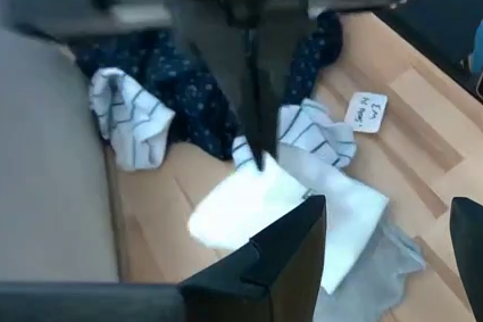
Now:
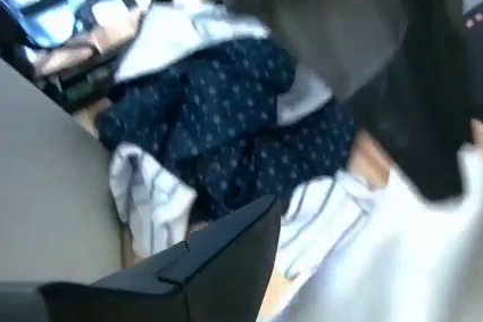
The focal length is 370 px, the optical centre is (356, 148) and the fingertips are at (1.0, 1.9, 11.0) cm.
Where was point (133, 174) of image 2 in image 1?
[113, 95]
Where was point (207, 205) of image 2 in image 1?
[184, 124]
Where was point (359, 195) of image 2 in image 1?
[323, 123]
